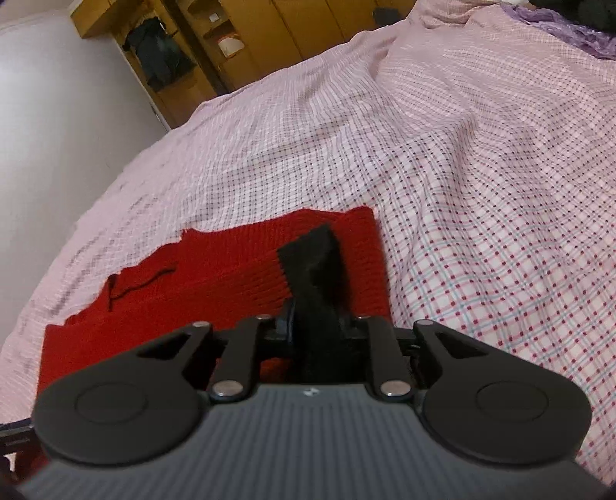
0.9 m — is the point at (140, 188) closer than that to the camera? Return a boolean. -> True
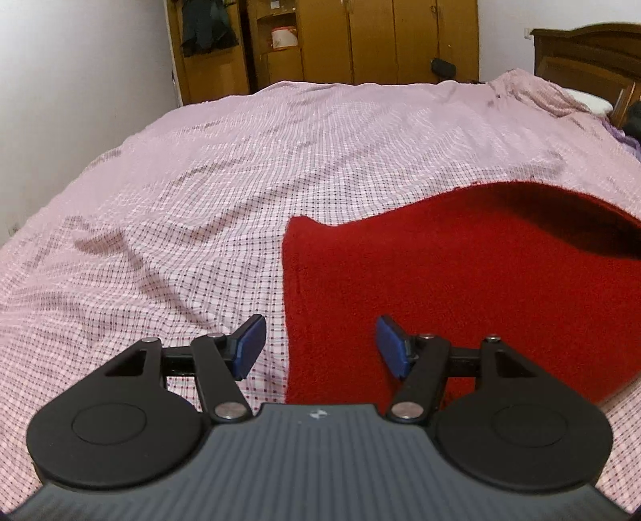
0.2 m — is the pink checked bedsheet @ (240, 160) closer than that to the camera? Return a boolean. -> False
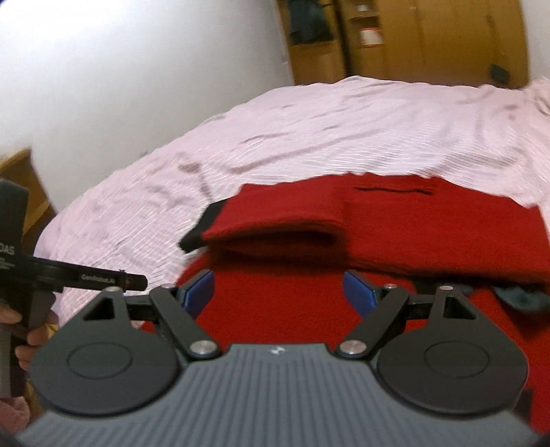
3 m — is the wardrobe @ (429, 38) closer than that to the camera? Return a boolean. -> True
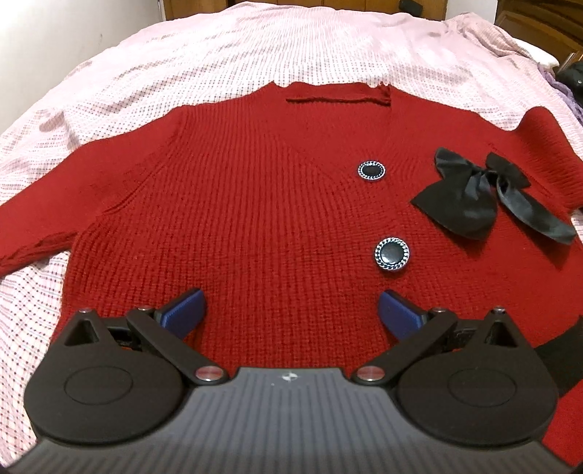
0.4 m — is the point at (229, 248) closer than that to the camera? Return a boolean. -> True
